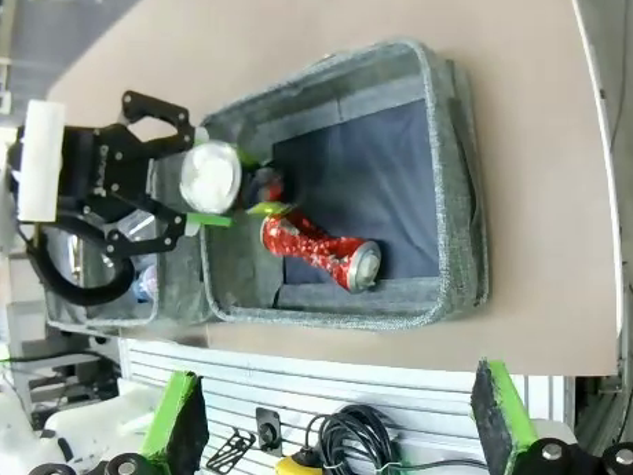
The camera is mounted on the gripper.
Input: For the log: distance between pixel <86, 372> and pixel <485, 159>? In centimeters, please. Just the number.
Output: 268.1
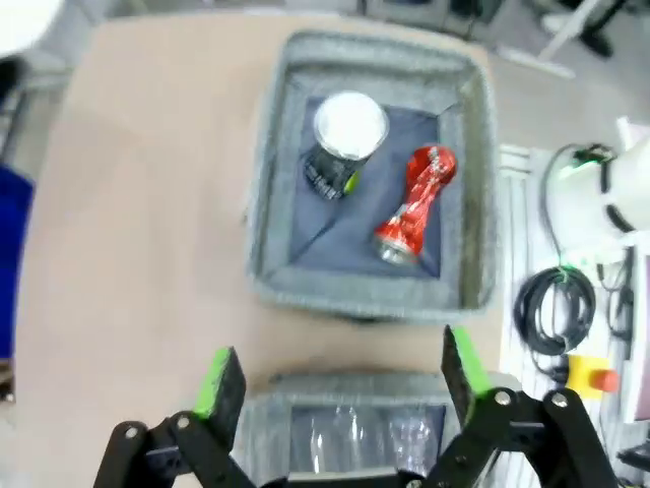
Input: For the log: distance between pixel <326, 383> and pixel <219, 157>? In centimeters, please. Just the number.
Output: 26.6
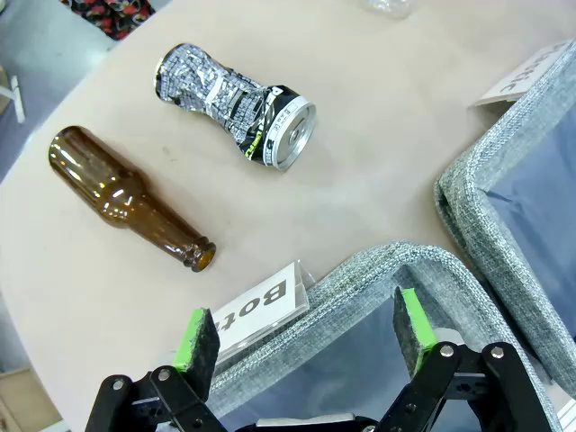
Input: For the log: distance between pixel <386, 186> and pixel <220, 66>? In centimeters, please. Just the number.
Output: 16.0
